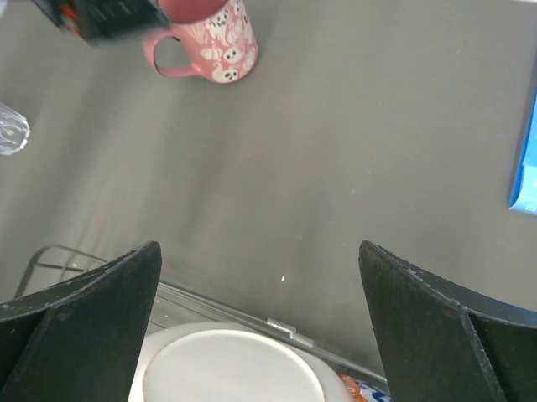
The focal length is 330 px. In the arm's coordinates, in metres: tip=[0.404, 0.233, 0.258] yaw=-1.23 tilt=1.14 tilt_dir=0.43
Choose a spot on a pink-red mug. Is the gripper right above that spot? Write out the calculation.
Pink-red mug: pixel (219, 42)
Spot straight below the gripper: (302, 274)
Offset right in the image ≈ -0.076 m
Offset up in the image ≈ 0.246 m
Image right, in the arm's axes = (cos(yaw), sin(yaw)) = (cos(-1.23), sin(-1.23)) = (0.334, -0.942)
Image up, in the arm's axes = (-sin(yaw), cos(yaw)) = (0.942, 0.334)
Move = offset right × image right + offset up × image up = -0.076 × (0.334, -0.942) + 0.246 × (0.942, 0.334) = (0.206, 0.154) m
Goal = tip + move = (0.404, 0.233) + (0.206, 0.154) = (0.610, 0.387) m
Length of the move = √(0.206² + 0.154²) = 0.257 m
Lined up (within 0.02 m)? 0.257 ≥ 0.02, so no
